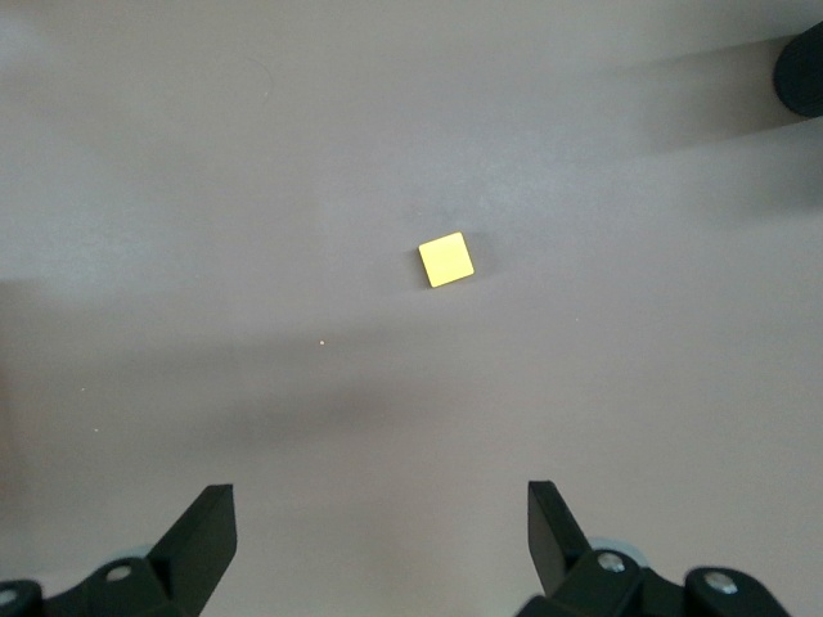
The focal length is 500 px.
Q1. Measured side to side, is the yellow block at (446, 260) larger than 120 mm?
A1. No.

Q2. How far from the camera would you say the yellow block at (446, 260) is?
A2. ~550 mm.

